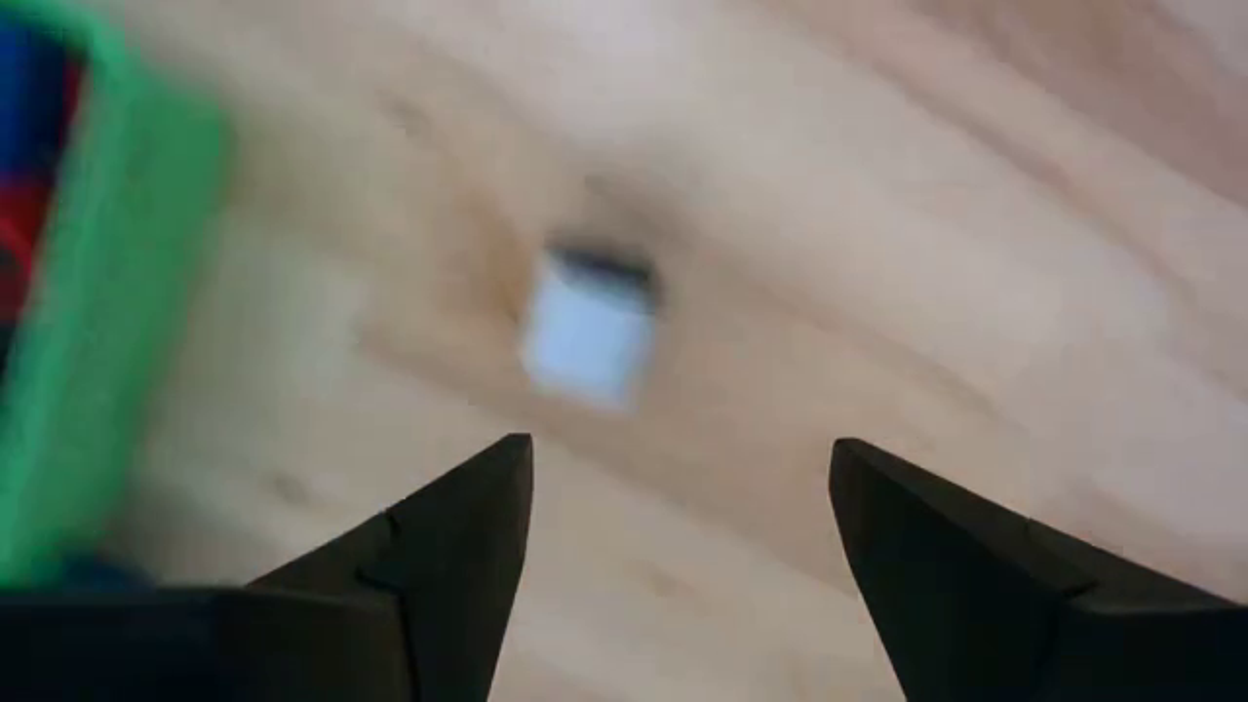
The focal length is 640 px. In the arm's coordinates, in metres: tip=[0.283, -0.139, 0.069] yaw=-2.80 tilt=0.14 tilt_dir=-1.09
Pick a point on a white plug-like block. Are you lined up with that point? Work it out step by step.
White plug-like block: at (591, 309)
Going straight down, the gripper lands at: (668, 360)
Offset right in the picture: about -0.021 m
Offset up in the picture: about 0.019 m
Picture right, in the arm's axes = (cos(yaw), sin(yaw)) = (cos(-2.80), sin(-2.80)) = (-0.942, -0.335)
Picture up, in the arm's axes = (-sin(yaw), cos(yaw)) = (0.335, -0.942)
Move = offset right * picture right + offset up * picture up = -0.021 * (-0.942, -0.335) + 0.019 * (0.335, -0.942) = (0.026, -0.011) m
Target = tip + move = (0.283, -0.139) + (0.026, -0.011) = (0.309, -0.150) m
Length of the move = sqrt(0.026^2 + (-0.011)^2) = 0.028 m
Lined up (within 0.02 m)? 0.028 >= 0.02, so no
